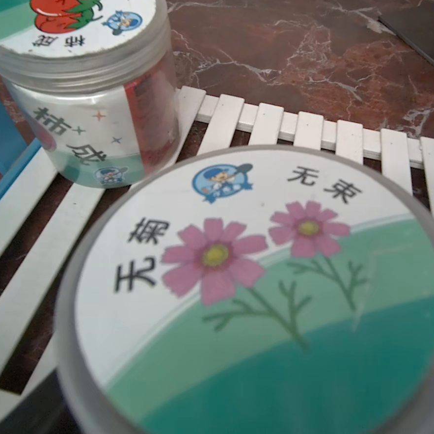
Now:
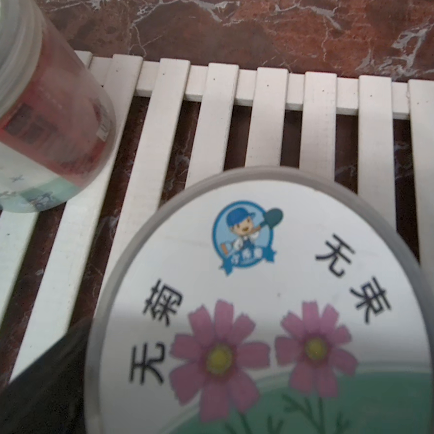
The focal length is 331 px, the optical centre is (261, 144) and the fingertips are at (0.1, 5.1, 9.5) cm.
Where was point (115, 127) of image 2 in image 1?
[179, 138]
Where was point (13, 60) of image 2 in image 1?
[158, 40]
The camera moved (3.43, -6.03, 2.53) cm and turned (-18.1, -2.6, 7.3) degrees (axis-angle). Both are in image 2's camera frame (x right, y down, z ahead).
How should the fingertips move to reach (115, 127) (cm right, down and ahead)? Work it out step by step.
Match in image 1: (179, 138)
Lens distortion: small
Without the rotation = (179, 138) rotated by (18.1, 2.6, -7.3) degrees = (184, 40)
Shift in y = 40 - 127 = -87 px
Pixels from centre = 40 - 144 = -104 px
Depth = (focal length × move down - pixels from centre × move ahead) / shift = (331 × (-6.03) - (-104) × 2.53) / (-87) = (-1995.93 - (-263.12)) / (-87) = -1732.81 / (-87) = 19.9 cm
Right of the camera = (x - centre x) × depth / focal length = (115 - 261) × 19.9 / 331 = -8.8 cm
Down from the camera = (y - centre y) × depth / focal length = (127 - 144) × 19.9 / 331 = -1.0 cm
From the fingertips = (right, down, depth) - fingertips = (-8.8, -1.0, 19.9) - (0.1, 5.1, 9.5) = (-8.9, -6.1, 10.4) cm
Would the fingertips close on that exact spot? no
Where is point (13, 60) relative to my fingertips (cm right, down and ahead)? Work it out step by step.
Match in image 1: (158, 40)
Lens distortion: small
Without the rotation = (158, 40) rotated by (18.1, 2.6, -7.3) degrees = (138, -73)
Shift in y = -73 - 60 = -133 px
Pixels from centre = -73 - 144 = -217 px
Depth = (focal length × move down - pixels from centre × move ahead) / shift = (331 × (-6.03) - (-217) × 2.53) / (-133) = (-1995.93 - (-549.01)) / (-133) = -1446.92 / (-133) = 10.9 cm
Right of the camera ≈ -8.2 cm
Down from the camera ≈ -2.6 cm
From the fingertips = (right, down, depth) - fingertips = (-8.2, -2.6, 10.9) - (0.1, 5.1, 9.5) = (-8.3, -7.7, 1.4) cm
Would the fingertips close on that exact spot? no
